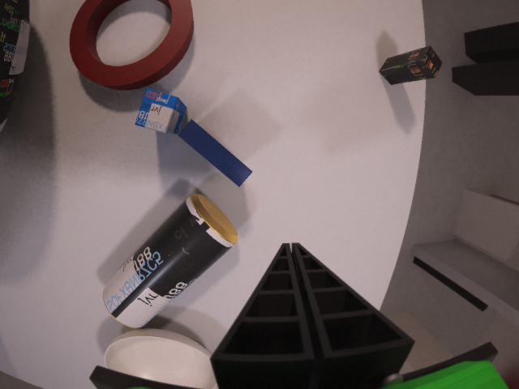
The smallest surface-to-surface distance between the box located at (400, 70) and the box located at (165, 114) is 20cm.
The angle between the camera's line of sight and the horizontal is 72°.
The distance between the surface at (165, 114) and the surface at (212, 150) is 4cm.
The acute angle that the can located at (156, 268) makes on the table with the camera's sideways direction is 42°.
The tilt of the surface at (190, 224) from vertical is 56°.
